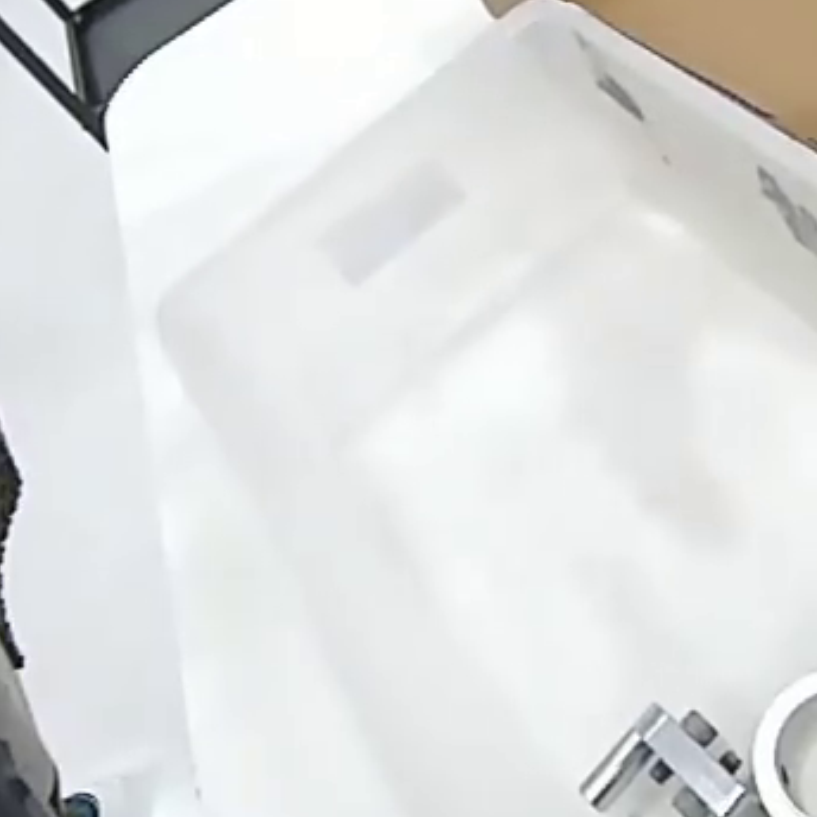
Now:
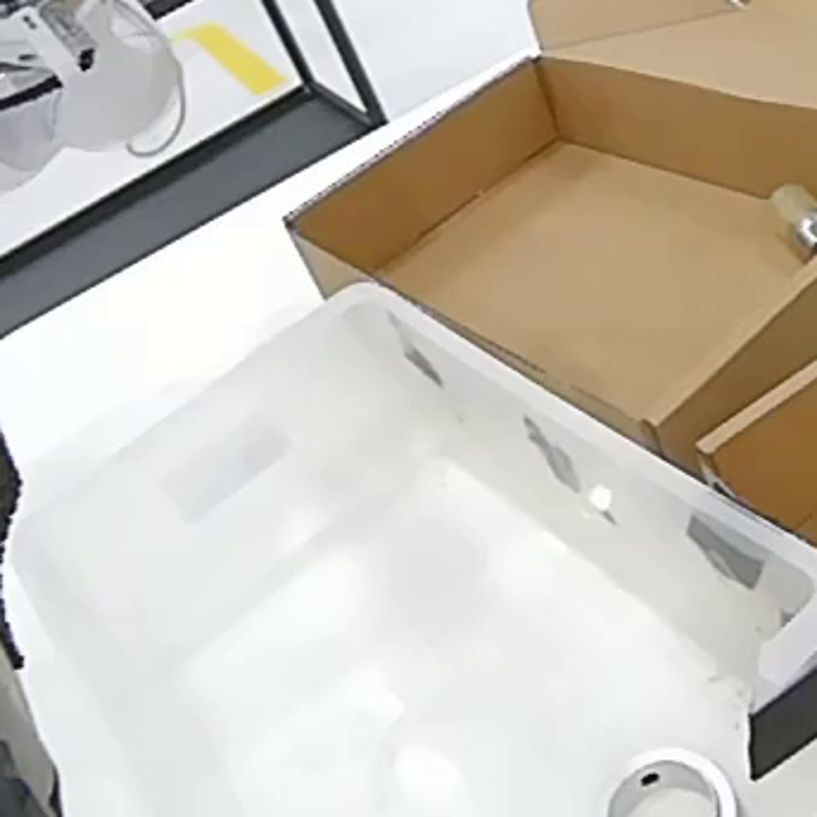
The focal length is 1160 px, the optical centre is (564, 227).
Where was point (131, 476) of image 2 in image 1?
[280, 235]
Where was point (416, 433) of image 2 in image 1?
[618, 179]
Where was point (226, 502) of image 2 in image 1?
[399, 259]
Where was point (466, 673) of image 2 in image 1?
[686, 470]
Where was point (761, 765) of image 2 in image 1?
out of view
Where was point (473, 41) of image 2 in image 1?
out of view
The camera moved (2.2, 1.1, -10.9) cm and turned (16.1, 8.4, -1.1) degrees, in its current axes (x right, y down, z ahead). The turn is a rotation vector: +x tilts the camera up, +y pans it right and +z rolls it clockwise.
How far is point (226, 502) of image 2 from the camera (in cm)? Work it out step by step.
Match in image 1: (399, 259)
Lens distortion: small
With the camera's turn undone = (399, 259) rotated by (-16.1, -8.4, 1.1) degrees = (202, 599)
Shift in y = 599 − 502 = 97 px
Pixels from centre = 599 − 227 = 372 px
Depth = (focal length × move down − pixels from centre × move ahead) / shift = (1160 × 1.1 − 372 × (-10.9)) / 97 = (1276 − (-4054.8)) / 97 = 5330.8 / 97 = 55.0 cm
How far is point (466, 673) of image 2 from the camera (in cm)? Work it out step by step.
Match in image 1: (686, 470)
Lens distortion: small
With the camera's turn undone = (686, 470) rotated by (-16.1, -8.4, 1.1) degrees = (510, 841)
Shift in y = 841 − 673 = 168 px
Pixels from centre = 841 − 227 = 614 px
Depth = (focal length × move down − pixels from centre × move ahead) / shift = (1160 × 1.1 − 614 × (-10.9)) / 168 = (1276 − (-6692.6)) / 168 = 7968.6 / 168 = 47.4 cm
